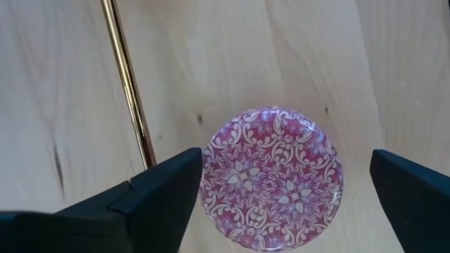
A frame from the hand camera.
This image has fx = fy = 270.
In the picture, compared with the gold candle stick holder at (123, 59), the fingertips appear lower.
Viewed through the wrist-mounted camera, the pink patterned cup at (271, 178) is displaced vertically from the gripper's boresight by 8mm down.
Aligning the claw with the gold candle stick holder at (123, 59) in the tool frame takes 70mm to the left and 37mm up.
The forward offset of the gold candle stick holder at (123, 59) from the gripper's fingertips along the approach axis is 23mm.
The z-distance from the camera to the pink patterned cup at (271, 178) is 112mm.
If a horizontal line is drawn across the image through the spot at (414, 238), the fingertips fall above it.
